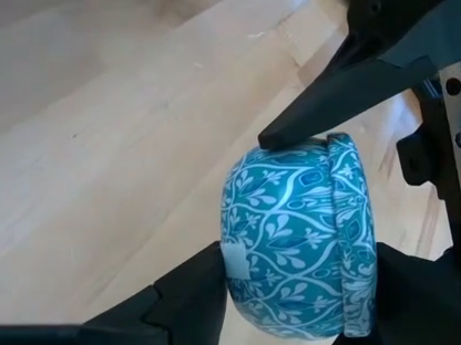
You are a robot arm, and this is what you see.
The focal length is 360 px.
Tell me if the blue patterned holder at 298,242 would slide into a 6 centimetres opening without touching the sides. yep
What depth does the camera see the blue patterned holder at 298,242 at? 0.086 metres
